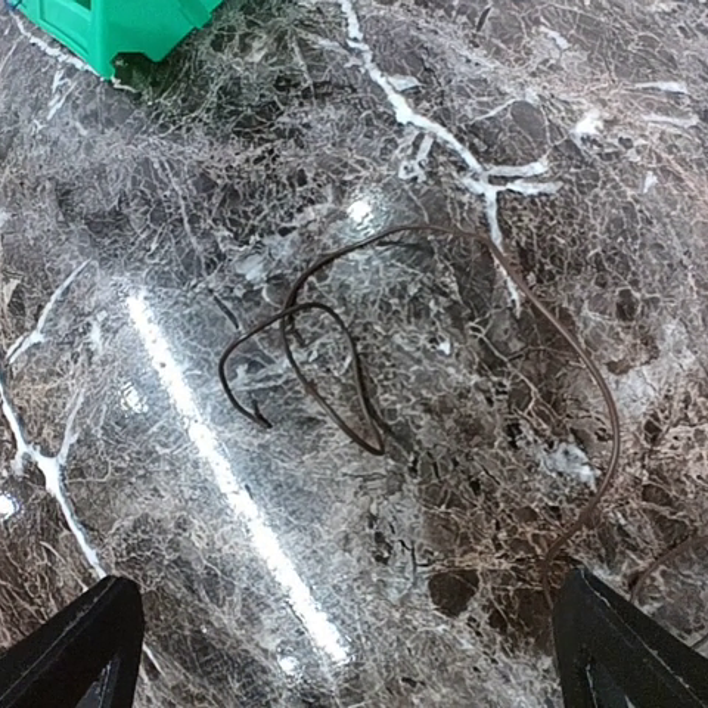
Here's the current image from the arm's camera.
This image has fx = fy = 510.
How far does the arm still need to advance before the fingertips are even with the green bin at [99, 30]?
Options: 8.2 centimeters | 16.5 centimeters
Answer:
16.5 centimeters
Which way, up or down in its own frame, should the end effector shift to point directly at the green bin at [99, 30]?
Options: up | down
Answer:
up
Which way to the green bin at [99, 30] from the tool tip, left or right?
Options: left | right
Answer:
left
